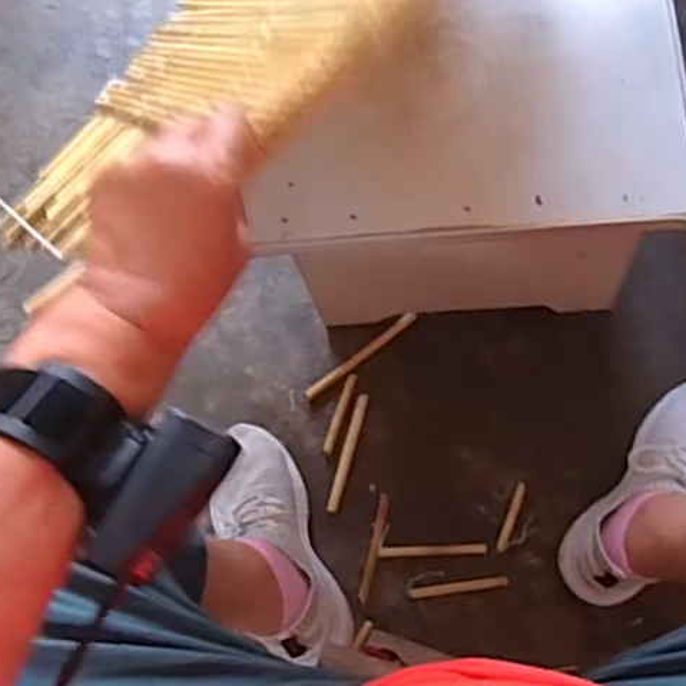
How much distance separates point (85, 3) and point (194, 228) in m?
0.946

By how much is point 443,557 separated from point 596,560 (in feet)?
0.551

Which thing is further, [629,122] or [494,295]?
[494,295]

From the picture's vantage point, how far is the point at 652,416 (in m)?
0.816

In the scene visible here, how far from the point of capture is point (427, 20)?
762mm

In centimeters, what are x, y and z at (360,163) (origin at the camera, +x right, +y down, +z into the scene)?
(1.9, -15.9, 73.0)

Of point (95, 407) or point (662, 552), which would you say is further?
point (662, 552)

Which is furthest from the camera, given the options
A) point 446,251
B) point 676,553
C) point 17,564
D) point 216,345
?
point 216,345

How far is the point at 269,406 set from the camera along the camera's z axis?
0.911m

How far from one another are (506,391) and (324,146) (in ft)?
1.094

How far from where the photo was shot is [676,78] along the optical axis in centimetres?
70.4

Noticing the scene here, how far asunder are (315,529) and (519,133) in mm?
450

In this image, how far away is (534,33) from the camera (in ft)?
2.431

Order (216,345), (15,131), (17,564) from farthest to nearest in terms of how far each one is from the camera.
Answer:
(15,131)
(216,345)
(17,564)

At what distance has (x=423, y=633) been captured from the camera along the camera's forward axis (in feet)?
2.674

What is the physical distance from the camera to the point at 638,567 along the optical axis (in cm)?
70.3

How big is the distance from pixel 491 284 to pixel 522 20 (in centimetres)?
26.3

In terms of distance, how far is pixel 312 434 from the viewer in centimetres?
90.6

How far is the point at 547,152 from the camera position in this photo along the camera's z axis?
27.80 inches

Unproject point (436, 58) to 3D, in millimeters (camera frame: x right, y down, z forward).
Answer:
(89, -263, 753)

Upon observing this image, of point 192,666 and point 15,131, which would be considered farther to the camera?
point 15,131

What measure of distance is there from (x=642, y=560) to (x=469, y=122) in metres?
0.424

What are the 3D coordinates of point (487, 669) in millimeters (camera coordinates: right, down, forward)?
(83, 184, 447)
